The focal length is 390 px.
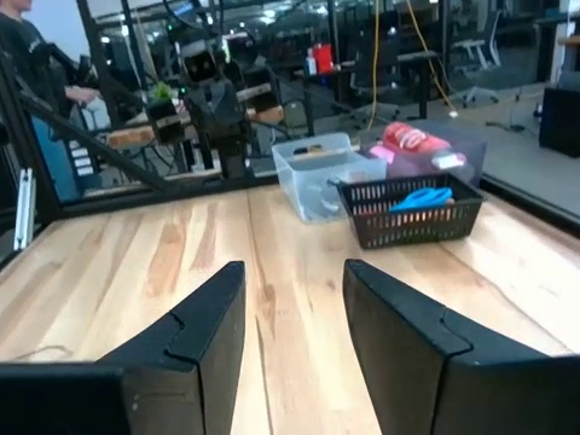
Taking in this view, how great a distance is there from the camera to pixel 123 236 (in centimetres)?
61.8

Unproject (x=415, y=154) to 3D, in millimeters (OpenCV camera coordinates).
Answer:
(179, -91, 574)

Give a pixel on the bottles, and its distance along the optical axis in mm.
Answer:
[411,138], 630 mm

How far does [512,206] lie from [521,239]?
9.9cm

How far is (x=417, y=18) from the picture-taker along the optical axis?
456.9cm

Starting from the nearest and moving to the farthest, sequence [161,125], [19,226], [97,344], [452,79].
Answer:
[97,344] < [161,125] < [19,226] < [452,79]

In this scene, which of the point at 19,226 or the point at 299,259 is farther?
the point at 19,226

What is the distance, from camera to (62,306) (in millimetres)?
446

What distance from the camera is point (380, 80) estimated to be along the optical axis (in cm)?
476.0

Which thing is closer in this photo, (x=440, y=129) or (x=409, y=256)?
(x=409, y=256)

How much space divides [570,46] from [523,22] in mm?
1684

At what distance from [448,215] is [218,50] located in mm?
380

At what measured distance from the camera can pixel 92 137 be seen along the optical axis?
68.5 centimetres

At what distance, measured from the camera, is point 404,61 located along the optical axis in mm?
4711

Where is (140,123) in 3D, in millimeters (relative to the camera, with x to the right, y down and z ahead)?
(-686, -430, 1759)

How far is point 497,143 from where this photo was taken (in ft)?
12.59

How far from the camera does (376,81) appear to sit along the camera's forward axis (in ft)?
15.31

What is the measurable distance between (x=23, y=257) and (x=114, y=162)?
221 millimetres
